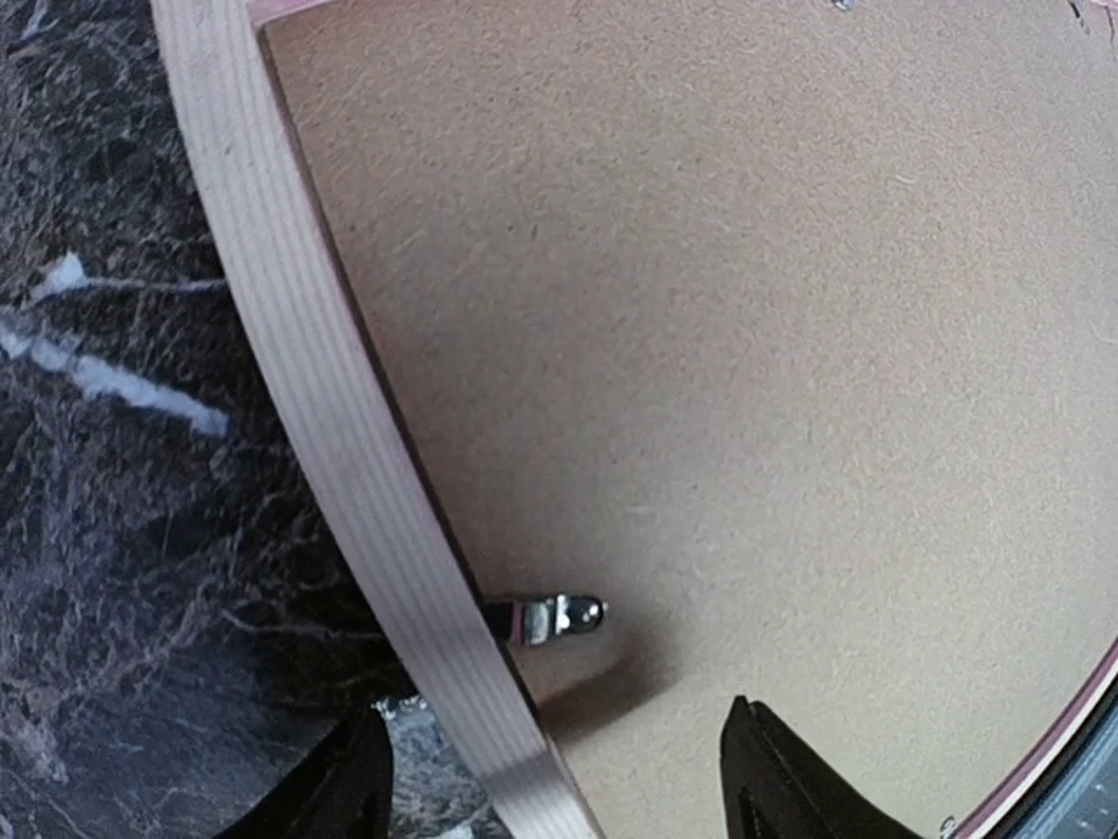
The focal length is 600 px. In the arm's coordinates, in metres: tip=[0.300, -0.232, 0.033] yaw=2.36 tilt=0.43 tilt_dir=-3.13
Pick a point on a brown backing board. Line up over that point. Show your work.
Brown backing board: at (736, 292)
Where the gripper would land: (553, 732)
Gap right in the picture ≈ 0.038 m
Gap up in the picture ≈ 0.076 m
Picture right, in the arm's axes = (cos(yaw), sin(yaw)) = (cos(2.36), sin(2.36)) = (-0.710, 0.704)
Picture up, in the arm's axes = (-sin(yaw), cos(yaw)) = (-0.704, -0.710)
Move = gap right * picture right + gap up * picture up = 0.038 * (-0.710, 0.704) + 0.076 * (-0.704, -0.710) = (-0.080, -0.027) m
New position = tip + move = (0.300, -0.232) + (-0.080, -0.027) = (0.220, -0.259) m
Distance to move = sqrt((-0.080)^2 + (-0.027)^2) = 0.084 m
Lined up before moving (within 0.02 m)? 0.084 >= 0.02, so no
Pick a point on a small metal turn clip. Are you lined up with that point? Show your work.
Small metal turn clip: at (530, 621)
Where the gripper would land: (553, 732)
Gap right in the picture ≈ -0.001 m
Gap up in the picture ≈ 0.020 m
Picture right, in the arm's axes = (cos(yaw), sin(yaw)) = (cos(2.36), sin(2.36)) = (-0.710, 0.704)
Picture up, in the arm's axes = (-sin(yaw), cos(yaw)) = (-0.704, -0.710)
Move = gap right * picture right + gap up * picture up = -0.001 * (-0.710, 0.704) + 0.020 * (-0.704, -0.710) = (-0.013, -0.015) m
New position = tip + move = (0.300, -0.232) + (-0.013, -0.015) = (0.287, -0.247) m
Distance to move = sqrt((-0.013)^2 + (-0.015)^2) = 0.01985 m
Lined up (within 0.02 m)? 0.01985 < 0.02, so yes
